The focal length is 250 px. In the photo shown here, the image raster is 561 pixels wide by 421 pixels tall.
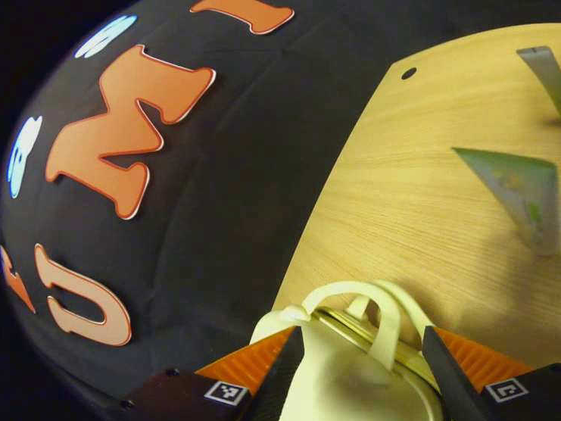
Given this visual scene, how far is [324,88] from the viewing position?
501 mm

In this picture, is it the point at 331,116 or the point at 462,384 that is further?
the point at 331,116

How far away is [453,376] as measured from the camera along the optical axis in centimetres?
6.0

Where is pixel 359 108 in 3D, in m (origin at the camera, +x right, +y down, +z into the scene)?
(0.176, -0.291, 0.530)

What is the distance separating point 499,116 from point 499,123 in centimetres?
1.4

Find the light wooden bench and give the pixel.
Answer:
(422, 239)

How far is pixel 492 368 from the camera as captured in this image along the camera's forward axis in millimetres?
51

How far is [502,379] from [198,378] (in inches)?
4.97

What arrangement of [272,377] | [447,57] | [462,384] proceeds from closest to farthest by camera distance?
[462,384] → [272,377] → [447,57]

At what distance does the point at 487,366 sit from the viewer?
0.054m

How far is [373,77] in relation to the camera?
483 millimetres

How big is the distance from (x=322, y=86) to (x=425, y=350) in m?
0.582

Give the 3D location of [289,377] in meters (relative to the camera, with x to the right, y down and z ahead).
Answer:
(-0.004, 0.098, 0.101)

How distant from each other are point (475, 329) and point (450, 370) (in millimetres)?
116

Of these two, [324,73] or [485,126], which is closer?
[485,126]

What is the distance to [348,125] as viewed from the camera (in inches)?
21.45

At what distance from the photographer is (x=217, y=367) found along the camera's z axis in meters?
0.090

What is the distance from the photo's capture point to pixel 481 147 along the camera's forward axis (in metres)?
0.191
